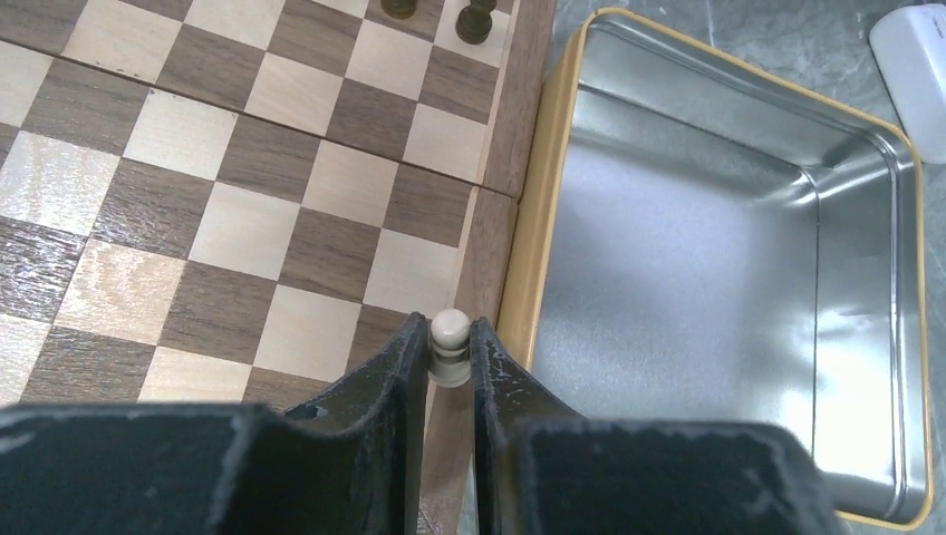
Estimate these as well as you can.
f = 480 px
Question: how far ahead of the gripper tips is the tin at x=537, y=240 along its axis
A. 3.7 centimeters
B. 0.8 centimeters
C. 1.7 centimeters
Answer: A. 3.7 centimeters

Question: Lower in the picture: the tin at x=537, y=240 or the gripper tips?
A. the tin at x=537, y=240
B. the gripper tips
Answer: B. the gripper tips

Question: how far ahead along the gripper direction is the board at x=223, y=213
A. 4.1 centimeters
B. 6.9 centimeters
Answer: A. 4.1 centimeters

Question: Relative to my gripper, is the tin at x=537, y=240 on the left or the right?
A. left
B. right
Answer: B. right

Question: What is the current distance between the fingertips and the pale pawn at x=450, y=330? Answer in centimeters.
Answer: 1.7 centimeters

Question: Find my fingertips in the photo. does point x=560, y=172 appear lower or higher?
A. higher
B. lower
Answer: A. higher

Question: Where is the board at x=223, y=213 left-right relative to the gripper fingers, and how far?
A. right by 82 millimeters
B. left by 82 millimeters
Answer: B. left by 82 millimeters

